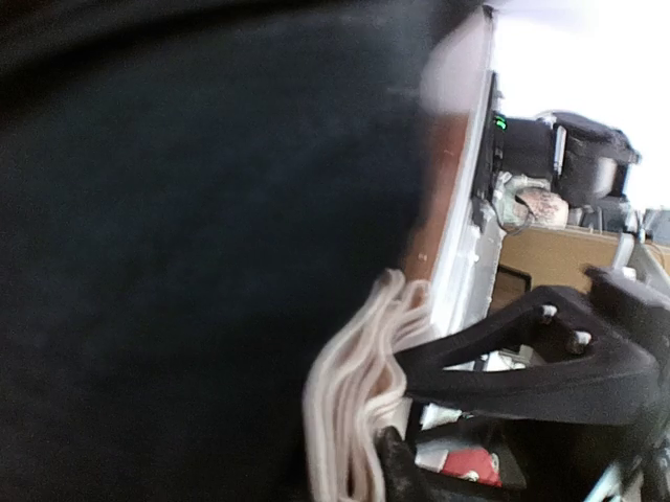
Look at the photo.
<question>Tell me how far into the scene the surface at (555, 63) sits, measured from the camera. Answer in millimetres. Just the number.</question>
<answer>411</answer>
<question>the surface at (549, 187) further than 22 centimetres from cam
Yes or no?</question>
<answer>yes</answer>
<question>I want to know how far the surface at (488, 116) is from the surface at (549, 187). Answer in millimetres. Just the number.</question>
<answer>96</answer>
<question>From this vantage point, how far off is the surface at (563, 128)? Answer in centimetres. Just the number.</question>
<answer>27.8</answer>
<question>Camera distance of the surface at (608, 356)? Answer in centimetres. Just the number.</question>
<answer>8.3</answer>
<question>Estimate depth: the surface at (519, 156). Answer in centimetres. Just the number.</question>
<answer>31.2</answer>
